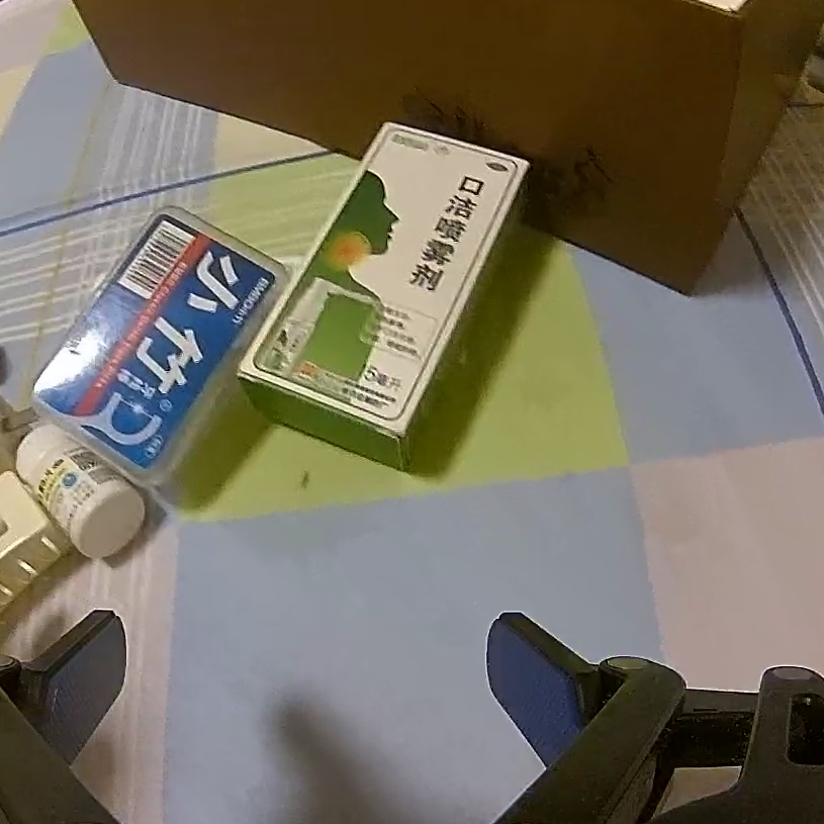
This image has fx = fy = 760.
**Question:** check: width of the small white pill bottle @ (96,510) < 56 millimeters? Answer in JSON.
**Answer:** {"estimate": true}

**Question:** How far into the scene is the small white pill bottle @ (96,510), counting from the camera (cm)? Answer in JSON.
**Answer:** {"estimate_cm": 23}

